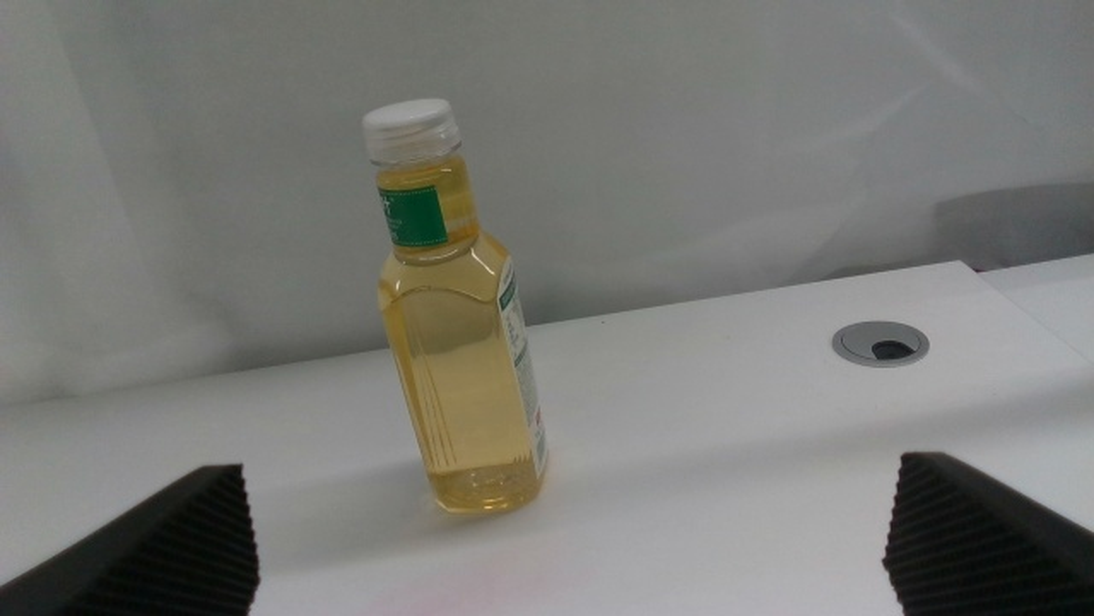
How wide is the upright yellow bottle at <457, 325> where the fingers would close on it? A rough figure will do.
6 cm
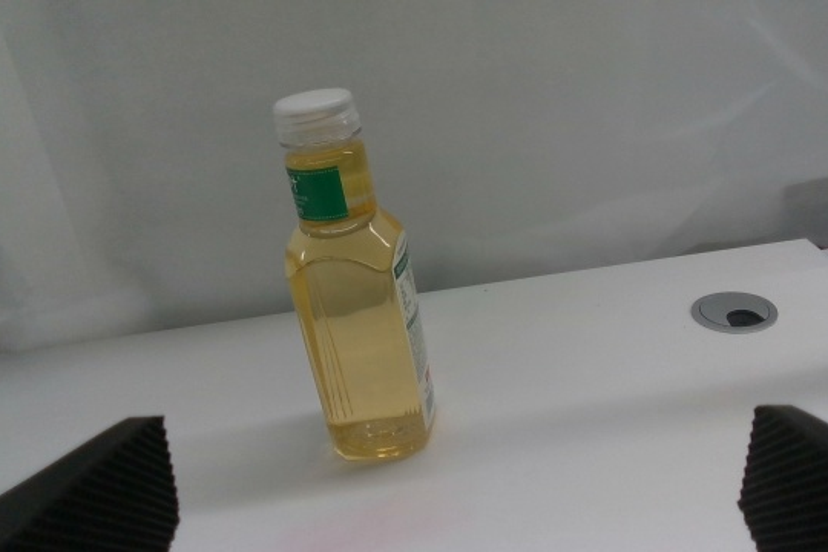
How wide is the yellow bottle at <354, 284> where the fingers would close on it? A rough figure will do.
6 cm
